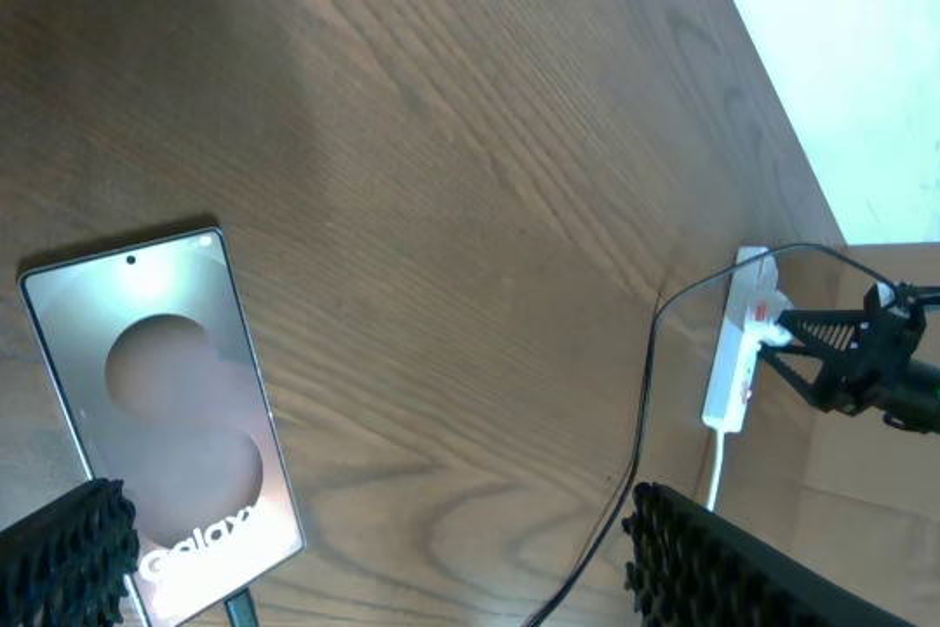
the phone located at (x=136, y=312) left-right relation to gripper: Left
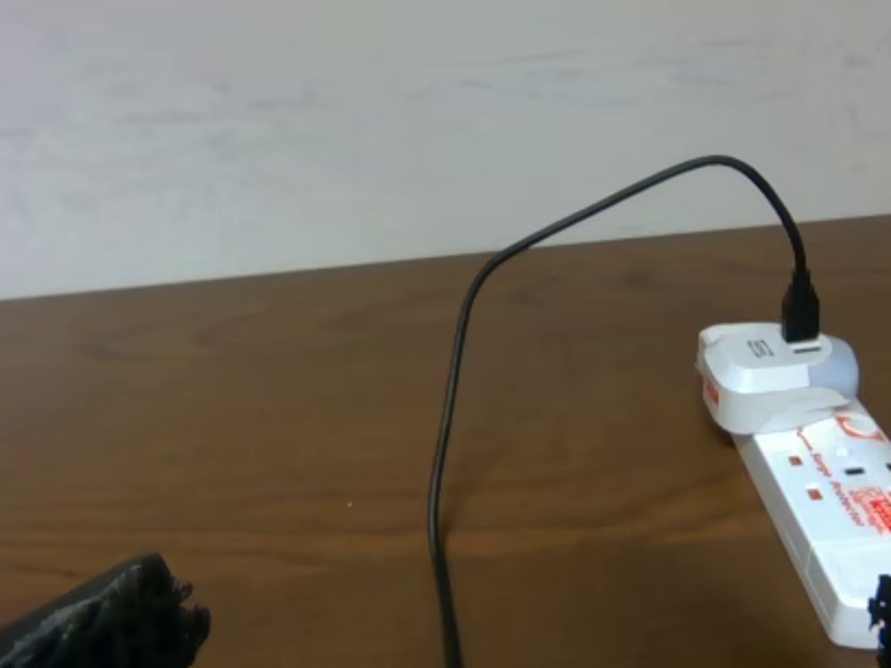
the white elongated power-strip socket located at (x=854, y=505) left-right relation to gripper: Right
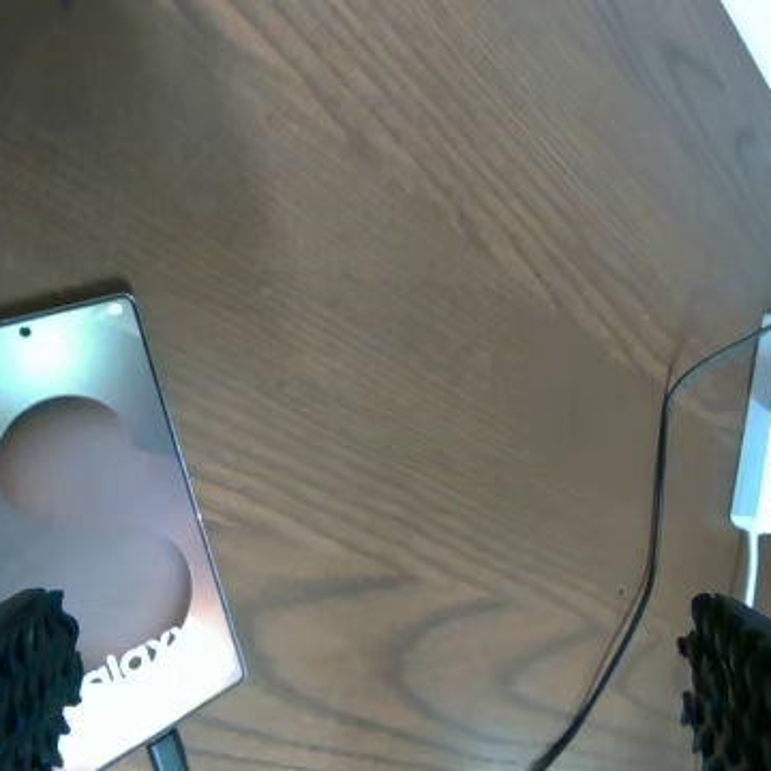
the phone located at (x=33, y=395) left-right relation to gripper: Left
